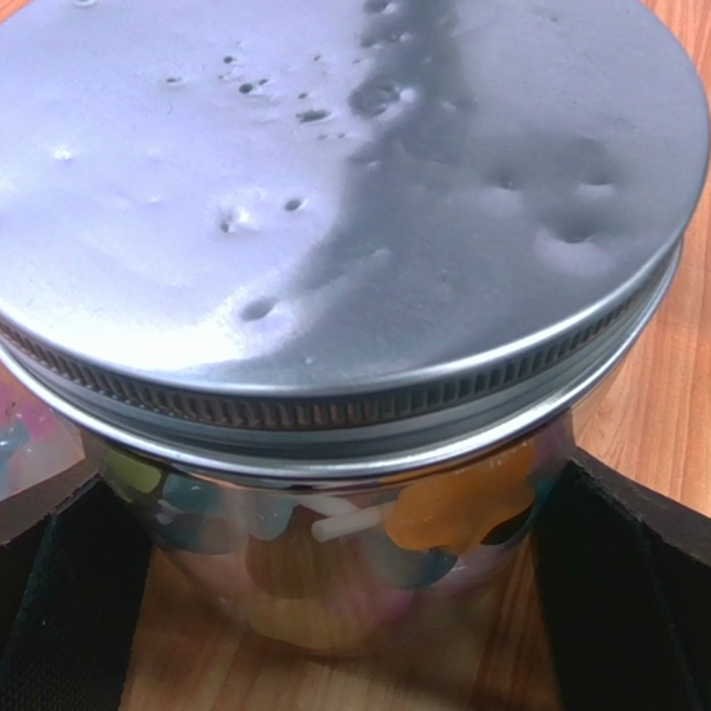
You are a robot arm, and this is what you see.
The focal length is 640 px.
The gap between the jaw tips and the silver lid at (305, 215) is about 9.7 centimetres.
